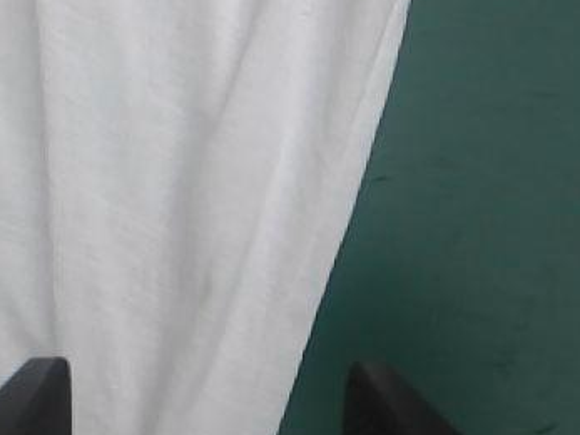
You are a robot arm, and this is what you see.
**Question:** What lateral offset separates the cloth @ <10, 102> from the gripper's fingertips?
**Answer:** Should be 7 cm left.

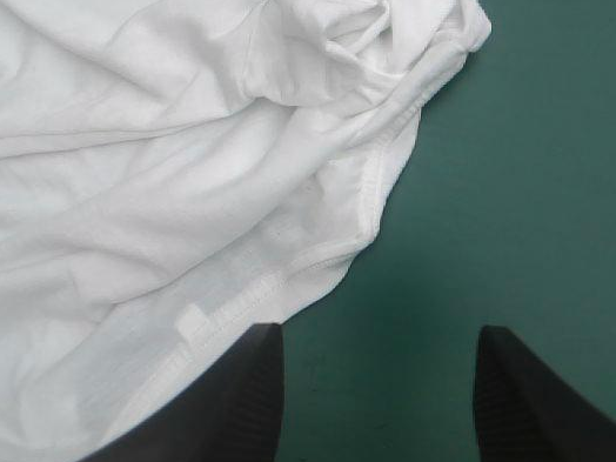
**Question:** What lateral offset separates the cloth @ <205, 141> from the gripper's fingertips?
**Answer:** Should be 9 cm left.

